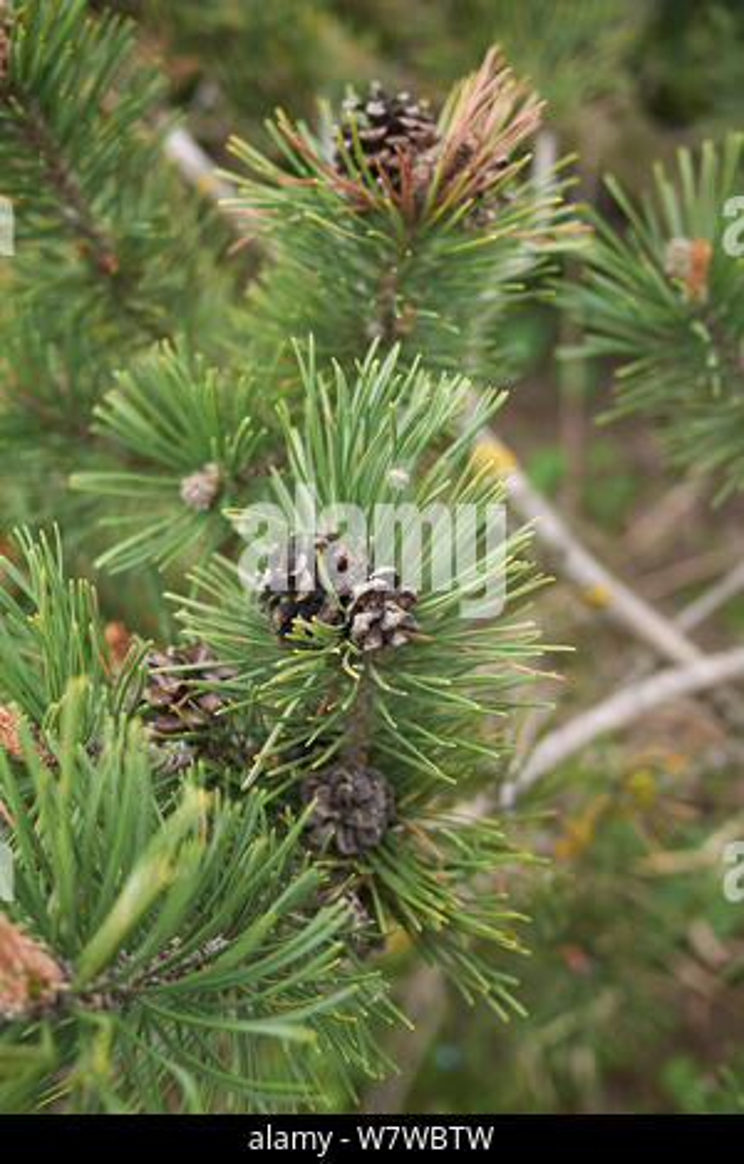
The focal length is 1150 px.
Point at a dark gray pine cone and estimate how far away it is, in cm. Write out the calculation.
Position in the image: (388, 132)
Endpoints: (336, 152), (435, 122)
Size in pixels = sqrt((435 - 336)^2 + (152 - 122)^2) = 103 px
True size ≈ 3.4 cm
Depth = focal length * true size / size in pixels = 1150 * 3.4 / 103 = 38.0 cm
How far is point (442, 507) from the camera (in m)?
0.33
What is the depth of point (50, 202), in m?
0.44
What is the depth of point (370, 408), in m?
0.33
